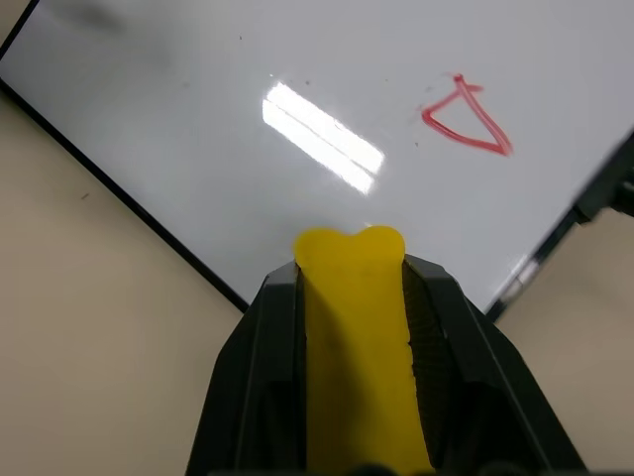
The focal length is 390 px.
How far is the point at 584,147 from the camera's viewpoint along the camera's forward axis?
5.74 inches

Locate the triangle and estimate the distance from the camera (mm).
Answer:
(468, 120), 156 mm

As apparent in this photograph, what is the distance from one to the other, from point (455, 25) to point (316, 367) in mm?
150

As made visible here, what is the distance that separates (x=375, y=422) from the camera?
80 millimetres

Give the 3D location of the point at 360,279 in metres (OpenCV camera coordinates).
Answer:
(0.011, 0.010, 0.093)

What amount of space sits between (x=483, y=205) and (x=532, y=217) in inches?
0.71

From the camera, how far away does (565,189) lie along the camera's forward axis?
5.76 inches

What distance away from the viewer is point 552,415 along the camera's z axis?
6.0cm

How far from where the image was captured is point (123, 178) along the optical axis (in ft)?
0.61

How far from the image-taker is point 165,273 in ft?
0.57

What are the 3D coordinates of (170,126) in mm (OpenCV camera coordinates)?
(-66, -52, 183)

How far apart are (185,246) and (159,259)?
13mm

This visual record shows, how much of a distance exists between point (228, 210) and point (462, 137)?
0.10 m

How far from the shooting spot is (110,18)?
19.5cm

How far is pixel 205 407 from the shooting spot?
6.1 centimetres

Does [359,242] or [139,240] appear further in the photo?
[139,240]

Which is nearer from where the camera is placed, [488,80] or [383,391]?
[383,391]

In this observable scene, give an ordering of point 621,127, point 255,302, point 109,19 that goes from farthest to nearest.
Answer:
point 109,19, point 621,127, point 255,302
